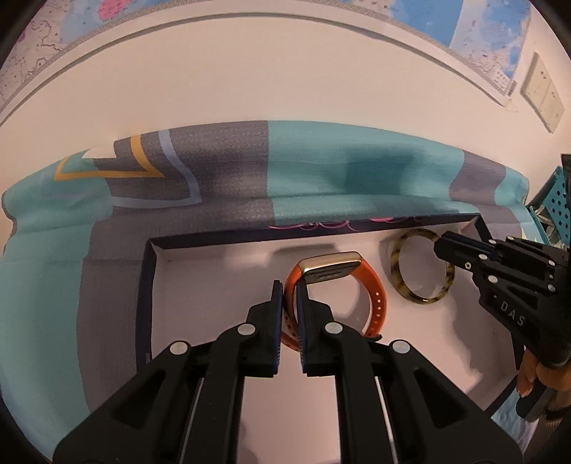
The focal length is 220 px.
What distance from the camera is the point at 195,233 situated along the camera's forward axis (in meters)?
0.124

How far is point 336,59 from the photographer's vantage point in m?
0.131

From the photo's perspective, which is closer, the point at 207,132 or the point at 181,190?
the point at 207,132

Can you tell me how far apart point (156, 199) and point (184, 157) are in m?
0.056

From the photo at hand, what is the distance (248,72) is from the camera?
5.29 inches

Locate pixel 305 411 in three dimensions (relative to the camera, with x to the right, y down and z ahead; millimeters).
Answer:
(11, 109, 98)

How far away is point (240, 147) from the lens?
169mm

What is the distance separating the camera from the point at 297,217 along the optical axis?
6.33 inches

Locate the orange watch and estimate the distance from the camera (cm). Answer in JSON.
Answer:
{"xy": [376, 303], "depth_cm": 13.0}

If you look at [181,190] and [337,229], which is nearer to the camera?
[337,229]

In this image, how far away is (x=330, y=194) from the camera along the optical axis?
21.9 cm

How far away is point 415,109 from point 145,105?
254 mm

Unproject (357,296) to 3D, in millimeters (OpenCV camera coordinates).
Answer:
(48, 45, 141)

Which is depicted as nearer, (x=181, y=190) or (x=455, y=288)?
(x=455, y=288)

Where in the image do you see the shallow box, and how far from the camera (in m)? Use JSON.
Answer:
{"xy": [145, 293], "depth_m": 0.104}

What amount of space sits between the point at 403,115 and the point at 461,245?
0.457 ft

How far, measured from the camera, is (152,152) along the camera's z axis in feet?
0.501

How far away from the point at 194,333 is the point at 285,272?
0.072 m

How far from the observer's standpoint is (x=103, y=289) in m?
0.117
